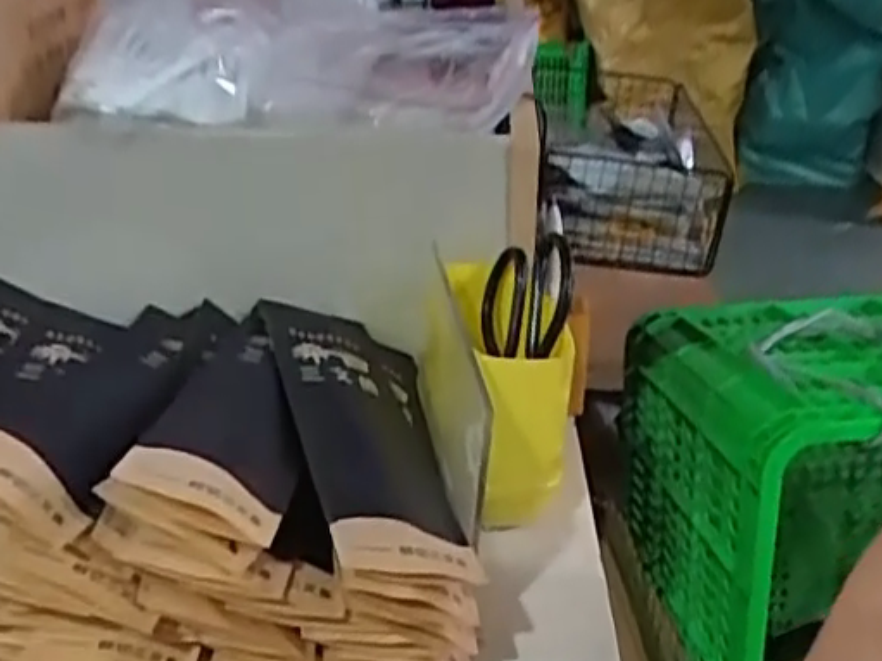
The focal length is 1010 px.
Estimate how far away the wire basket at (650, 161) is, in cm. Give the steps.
Edge pixels: (638, 75), (638, 271)
Physical span ≈ 17.0 cm
Span in pixels = 271 − 75 = 196 px
Distance = focal length × physical span / span in pixels = 1010 × 17.0 / 196 = 87.6 cm
